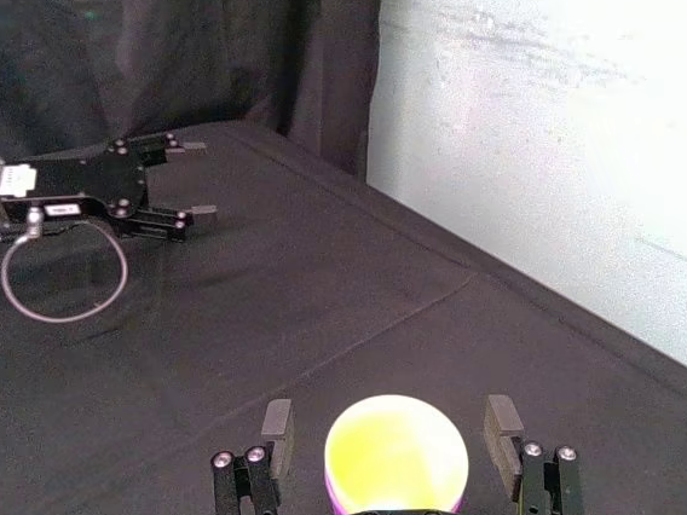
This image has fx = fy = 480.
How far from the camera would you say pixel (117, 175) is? roughly 37.6 cm
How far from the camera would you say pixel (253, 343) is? roughly 39.8 cm
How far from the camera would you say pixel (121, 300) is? roughly 44.5 cm
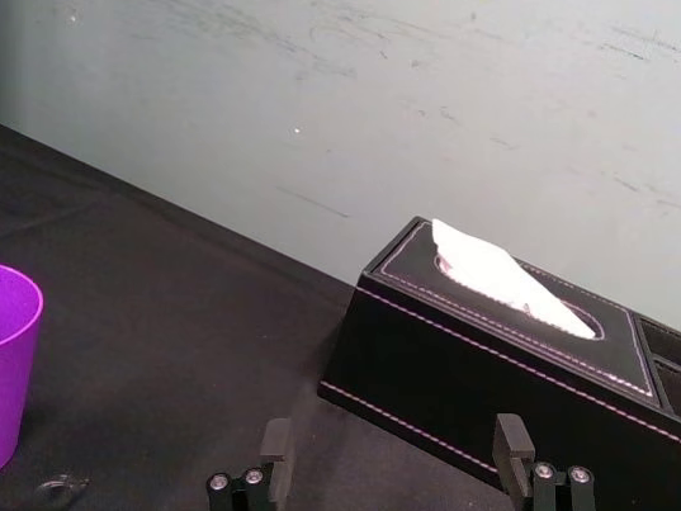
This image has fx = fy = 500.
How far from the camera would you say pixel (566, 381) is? roughly 25.2 cm
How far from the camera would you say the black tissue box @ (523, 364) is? roughly 25.8 cm
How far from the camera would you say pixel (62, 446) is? roughly 24.1 cm
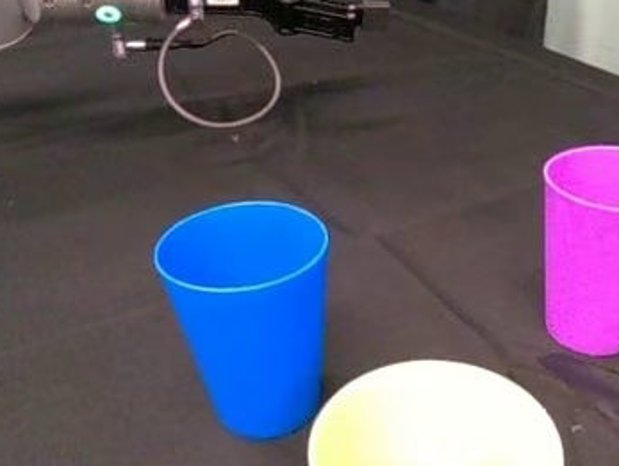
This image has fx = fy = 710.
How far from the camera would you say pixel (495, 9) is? roughly 100.1 cm
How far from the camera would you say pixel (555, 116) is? roughly 56.9 cm
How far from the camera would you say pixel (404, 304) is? roughly 36.0 cm
